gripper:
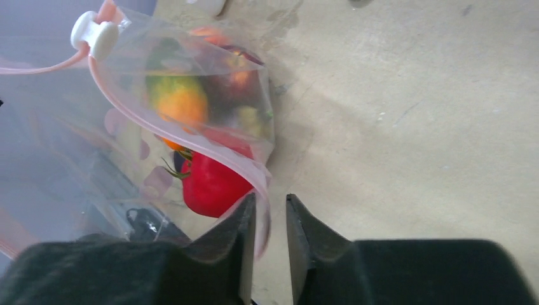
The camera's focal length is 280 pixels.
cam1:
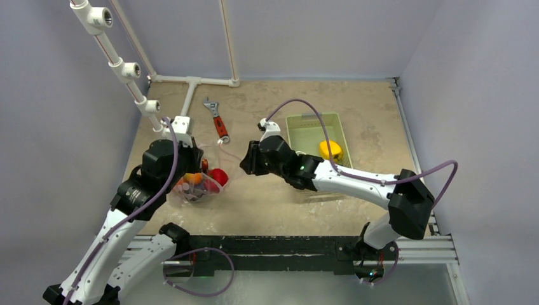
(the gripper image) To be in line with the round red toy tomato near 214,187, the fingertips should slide 5.1 centimetres left.
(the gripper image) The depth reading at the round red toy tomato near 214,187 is 24.1 centimetres.
